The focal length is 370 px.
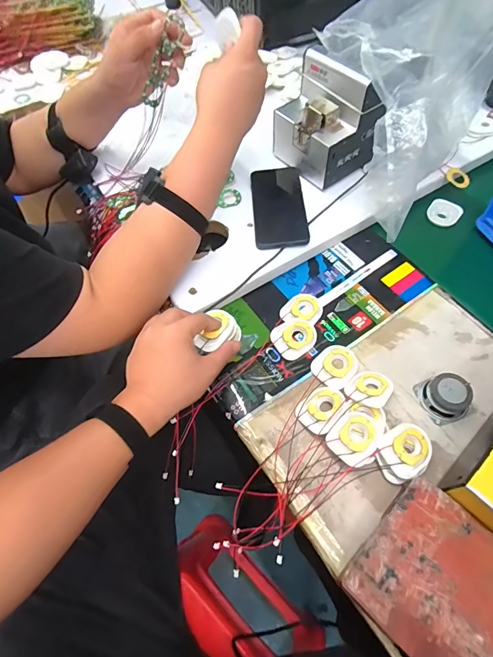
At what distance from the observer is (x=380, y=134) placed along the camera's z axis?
464 mm

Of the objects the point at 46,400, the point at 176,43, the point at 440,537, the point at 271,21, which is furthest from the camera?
the point at 271,21

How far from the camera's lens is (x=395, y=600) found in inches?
12.57

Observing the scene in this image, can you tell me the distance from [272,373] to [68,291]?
259mm

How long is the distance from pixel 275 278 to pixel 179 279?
139 mm

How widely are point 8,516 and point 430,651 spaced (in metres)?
0.353

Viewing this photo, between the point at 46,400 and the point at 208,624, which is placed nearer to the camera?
the point at 208,624

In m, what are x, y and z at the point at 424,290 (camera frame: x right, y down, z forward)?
(0.250, -0.053, 0.520)

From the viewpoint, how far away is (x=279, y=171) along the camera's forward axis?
23.99 inches

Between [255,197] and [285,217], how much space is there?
6.5cm

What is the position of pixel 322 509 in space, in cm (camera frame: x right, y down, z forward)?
(8.1, 19.2, 39.2)

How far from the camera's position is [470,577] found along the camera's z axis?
0.324 meters

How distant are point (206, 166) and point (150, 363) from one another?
9.86 inches

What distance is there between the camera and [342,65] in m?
0.524

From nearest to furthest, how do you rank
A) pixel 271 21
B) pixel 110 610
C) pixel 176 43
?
pixel 110 610, pixel 176 43, pixel 271 21

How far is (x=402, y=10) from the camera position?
44.7 centimetres

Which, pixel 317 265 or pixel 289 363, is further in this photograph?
pixel 317 265

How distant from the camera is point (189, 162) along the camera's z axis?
44.6 cm

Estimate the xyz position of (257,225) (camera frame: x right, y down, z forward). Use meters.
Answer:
(0.017, -0.156, 0.561)

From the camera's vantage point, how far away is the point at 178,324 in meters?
0.409

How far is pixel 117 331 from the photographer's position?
1.534 ft

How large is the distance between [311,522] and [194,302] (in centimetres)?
29.9

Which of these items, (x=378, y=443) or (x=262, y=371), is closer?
(x=378, y=443)
